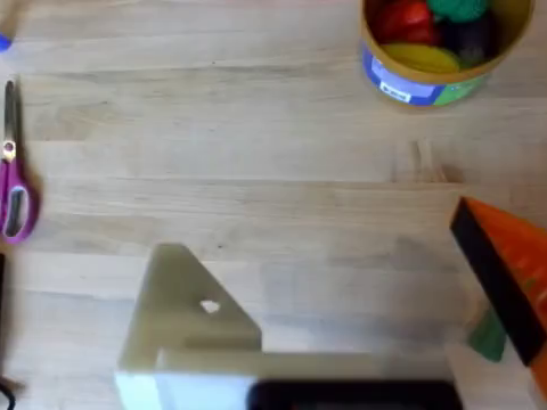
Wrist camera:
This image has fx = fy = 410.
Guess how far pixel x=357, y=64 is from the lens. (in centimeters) approx. 50.6 centimeters
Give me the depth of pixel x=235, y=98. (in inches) approx. 20.4 inches
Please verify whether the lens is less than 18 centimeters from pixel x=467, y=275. no
